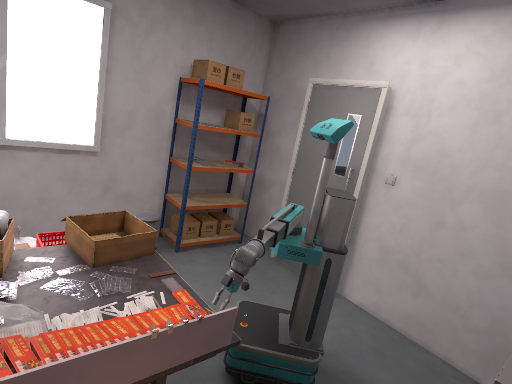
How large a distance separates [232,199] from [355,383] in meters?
2.372

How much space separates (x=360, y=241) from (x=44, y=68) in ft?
10.246

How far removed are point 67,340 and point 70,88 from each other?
245.0 cm

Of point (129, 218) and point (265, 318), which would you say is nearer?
point (129, 218)

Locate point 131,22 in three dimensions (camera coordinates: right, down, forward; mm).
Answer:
(-1132, -1541, 2905)

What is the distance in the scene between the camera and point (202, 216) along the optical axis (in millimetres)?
3796

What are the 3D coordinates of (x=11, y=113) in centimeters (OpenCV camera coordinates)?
(-194.7, -62.5, 254.5)

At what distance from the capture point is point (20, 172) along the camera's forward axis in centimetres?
270.6

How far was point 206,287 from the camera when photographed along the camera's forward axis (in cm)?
287.3

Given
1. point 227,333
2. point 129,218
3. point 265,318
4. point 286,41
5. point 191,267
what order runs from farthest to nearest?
point 286,41
point 191,267
point 265,318
point 129,218
point 227,333

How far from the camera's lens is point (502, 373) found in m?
1.027

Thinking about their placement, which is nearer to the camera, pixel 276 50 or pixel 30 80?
pixel 30 80

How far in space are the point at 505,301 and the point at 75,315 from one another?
262.8 cm

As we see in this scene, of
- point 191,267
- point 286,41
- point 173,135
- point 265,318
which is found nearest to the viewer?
point 265,318

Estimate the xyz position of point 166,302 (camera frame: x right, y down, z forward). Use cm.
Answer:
(-36.8, 45.4, 131.3)

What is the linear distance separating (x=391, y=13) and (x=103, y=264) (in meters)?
3.003

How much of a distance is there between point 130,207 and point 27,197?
2.994 feet

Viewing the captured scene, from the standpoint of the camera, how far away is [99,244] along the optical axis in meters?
1.441

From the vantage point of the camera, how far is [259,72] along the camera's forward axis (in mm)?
3965

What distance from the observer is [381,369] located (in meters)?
2.275

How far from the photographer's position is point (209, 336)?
3.495 ft

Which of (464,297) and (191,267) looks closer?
(464,297)

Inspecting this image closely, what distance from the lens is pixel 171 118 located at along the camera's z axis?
3.415 metres
